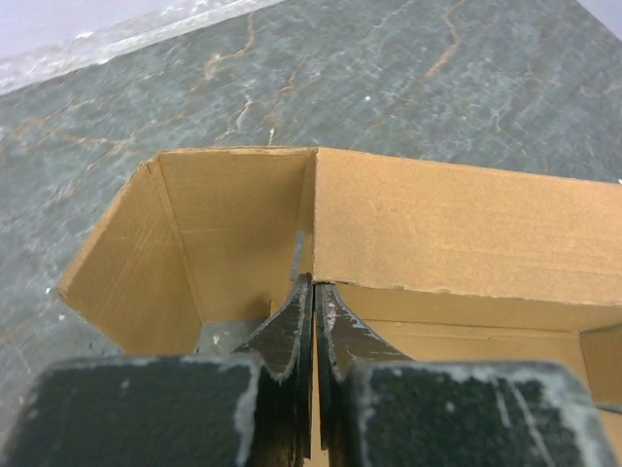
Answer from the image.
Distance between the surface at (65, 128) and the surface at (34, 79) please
approximately 6.3cm
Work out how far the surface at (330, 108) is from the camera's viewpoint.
approximately 38.6cm
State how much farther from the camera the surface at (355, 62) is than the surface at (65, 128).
approximately 7.9cm
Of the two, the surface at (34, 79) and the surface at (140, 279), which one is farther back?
the surface at (34, 79)
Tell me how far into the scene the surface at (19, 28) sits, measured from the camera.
approximately 32.2cm
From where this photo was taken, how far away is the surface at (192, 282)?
approximately 24.8cm
